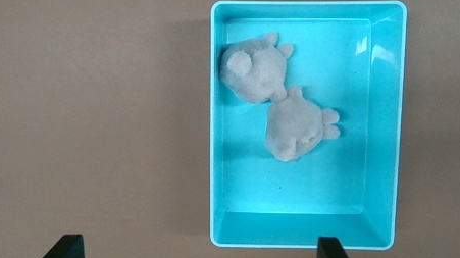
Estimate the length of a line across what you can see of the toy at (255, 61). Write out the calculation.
Real size ≈ 9.1 cm
Endpoints: (249, 101), (259, 38)
Size in the image = √((259 − 249)² + (101 − 38)²) = 64 px
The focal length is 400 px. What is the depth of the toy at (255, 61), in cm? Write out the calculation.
Depth = focal length × real size / size in the image = 400 × 9.1 / 64 = 56.9 cm
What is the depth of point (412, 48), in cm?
58.7
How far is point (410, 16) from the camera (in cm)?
58.3
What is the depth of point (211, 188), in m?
0.52
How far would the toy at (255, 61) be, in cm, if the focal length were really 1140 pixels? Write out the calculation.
Depth = focal length × real size / size in the image = 1140 × 9.1 / 64 = 162.1 cm
